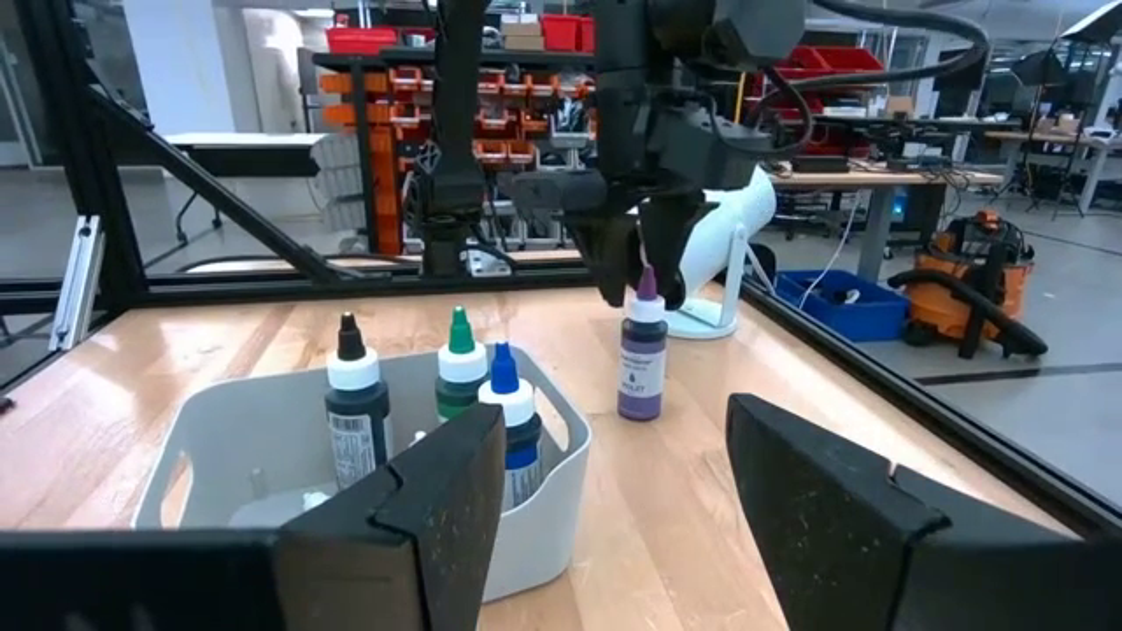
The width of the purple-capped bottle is 3.3 cm.
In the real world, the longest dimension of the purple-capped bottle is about 11.8 cm.
